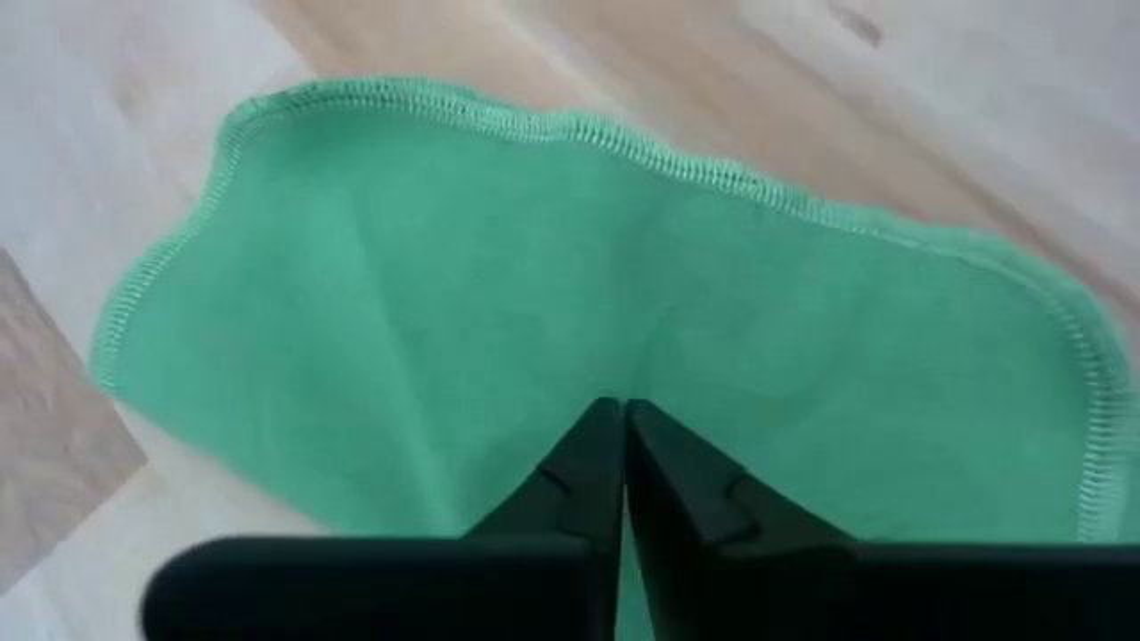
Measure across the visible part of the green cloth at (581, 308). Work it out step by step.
True size ~ 21.4 cm
Opposite edges: (108, 303), (1107, 315)
Size in the image = sqrt((1107 - 108)**2 + (315 - 303)**2) = 999 px
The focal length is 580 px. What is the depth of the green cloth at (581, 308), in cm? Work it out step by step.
Distance from the camera = focal length * true size / size in the image = 580 * 21.4 / 999 = 12.4 cm
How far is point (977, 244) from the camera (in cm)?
11.6
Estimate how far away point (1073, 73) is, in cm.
12.4
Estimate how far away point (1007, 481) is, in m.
0.11
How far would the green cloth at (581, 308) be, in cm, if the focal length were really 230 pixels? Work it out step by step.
Distance from the camera = focal length * true size / size in the image = 230 * 21.4 / 999 = 4.9 cm
